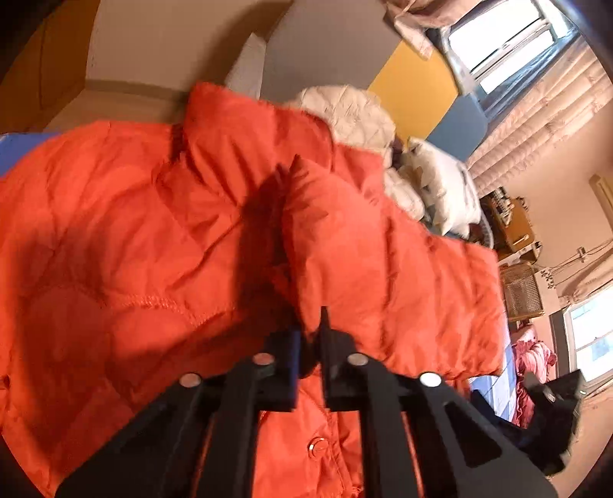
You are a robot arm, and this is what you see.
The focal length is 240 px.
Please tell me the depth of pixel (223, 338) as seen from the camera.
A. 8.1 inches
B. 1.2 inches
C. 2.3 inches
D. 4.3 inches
D.
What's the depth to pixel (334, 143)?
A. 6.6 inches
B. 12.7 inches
A.
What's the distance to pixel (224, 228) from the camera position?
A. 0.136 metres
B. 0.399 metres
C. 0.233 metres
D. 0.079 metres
A.
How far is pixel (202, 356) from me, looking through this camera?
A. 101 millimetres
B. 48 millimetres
A.
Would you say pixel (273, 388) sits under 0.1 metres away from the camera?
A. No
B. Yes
B.
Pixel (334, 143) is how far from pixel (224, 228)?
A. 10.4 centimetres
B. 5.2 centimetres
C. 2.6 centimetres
A.
